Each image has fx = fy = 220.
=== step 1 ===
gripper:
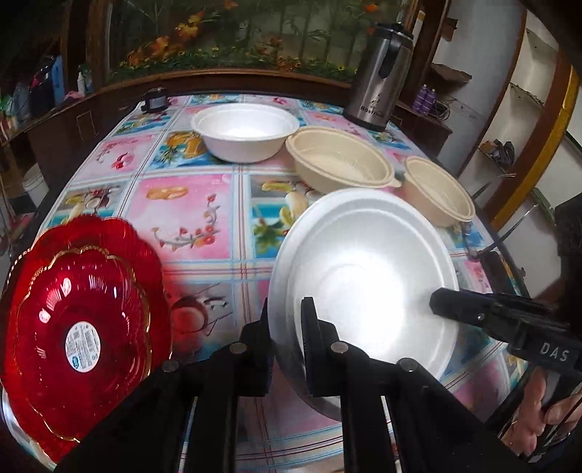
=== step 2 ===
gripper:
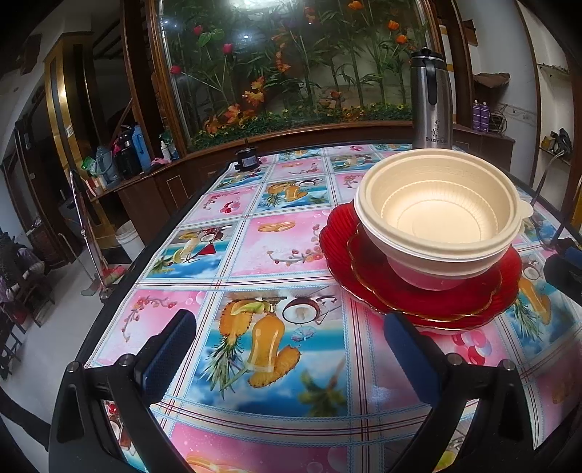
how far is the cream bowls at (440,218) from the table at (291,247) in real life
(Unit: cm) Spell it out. Eighteen centimetres
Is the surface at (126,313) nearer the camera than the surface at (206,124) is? Yes
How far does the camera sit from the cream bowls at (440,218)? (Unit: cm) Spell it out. Eighteen centimetres
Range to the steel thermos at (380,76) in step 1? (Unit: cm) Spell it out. Thirty-eight centimetres
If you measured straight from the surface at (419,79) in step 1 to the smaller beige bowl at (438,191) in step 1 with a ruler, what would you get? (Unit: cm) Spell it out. One hundred thirty-seven centimetres
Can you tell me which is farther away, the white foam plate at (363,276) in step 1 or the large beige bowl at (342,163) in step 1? The large beige bowl
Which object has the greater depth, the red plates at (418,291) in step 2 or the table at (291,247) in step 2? The table
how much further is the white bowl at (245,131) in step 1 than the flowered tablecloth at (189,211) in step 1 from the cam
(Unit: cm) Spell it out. Eleven centimetres
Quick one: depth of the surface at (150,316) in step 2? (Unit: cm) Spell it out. Twenty-two centimetres
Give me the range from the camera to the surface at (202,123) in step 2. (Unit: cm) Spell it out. One hundred twenty-five centimetres
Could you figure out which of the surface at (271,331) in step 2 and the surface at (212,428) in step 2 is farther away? The surface at (271,331) in step 2
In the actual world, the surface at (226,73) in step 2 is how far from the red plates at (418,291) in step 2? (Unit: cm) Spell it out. One hundred forty-nine centimetres
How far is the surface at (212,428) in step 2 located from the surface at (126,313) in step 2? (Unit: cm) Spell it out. Twenty centimetres
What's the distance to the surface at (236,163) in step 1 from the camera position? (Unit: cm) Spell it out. Twenty-eight centimetres
